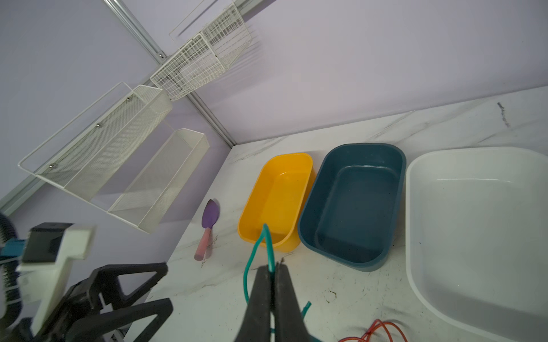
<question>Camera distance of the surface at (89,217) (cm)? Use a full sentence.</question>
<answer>In this image, the depth of the surface at (89,217) is roughly 53.6 cm.</answer>
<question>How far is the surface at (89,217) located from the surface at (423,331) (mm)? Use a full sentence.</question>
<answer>The straight-line distance between the surface at (89,217) and the surface at (423,331) is 768 mm.</answer>
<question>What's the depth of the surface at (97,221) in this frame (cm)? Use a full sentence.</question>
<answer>The camera sees the surface at (97,221) at a depth of 55.0 cm.</answer>
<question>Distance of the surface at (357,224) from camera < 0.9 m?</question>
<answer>yes</answer>
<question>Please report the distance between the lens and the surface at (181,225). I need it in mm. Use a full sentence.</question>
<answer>The estimated depth of the surface at (181,225) from the camera is 741 mm.</answer>
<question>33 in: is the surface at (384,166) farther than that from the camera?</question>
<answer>no</answer>
